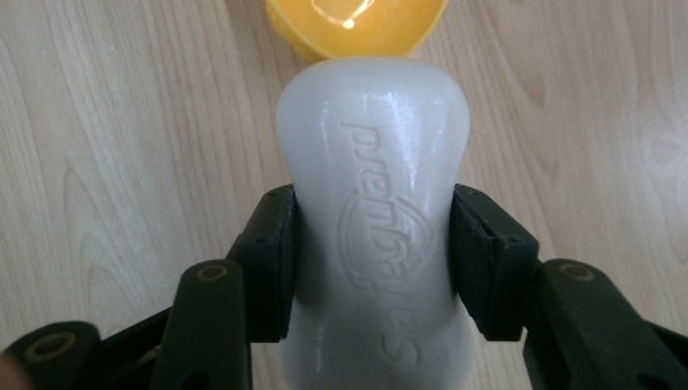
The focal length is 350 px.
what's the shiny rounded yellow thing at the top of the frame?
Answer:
Looks like a yellow bowl or cup
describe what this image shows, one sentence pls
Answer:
A black two-finger gripper has its jaws on either side of a white bottle with raised lettering, over a light wood-grain surface with a shiny yellow bowl or cup just beyond it.
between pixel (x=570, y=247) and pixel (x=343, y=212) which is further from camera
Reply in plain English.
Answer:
Pixel (x=570, y=247).
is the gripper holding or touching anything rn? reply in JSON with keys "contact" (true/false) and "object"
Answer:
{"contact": true, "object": "white plastic bottle with embossed lettering"}
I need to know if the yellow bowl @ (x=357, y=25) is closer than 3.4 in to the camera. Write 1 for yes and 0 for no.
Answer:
0
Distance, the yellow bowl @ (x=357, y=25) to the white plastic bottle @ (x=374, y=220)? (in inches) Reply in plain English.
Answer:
About 4.0 in.
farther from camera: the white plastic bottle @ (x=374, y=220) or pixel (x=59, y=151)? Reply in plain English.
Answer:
Pixel (x=59, y=151) is farther.
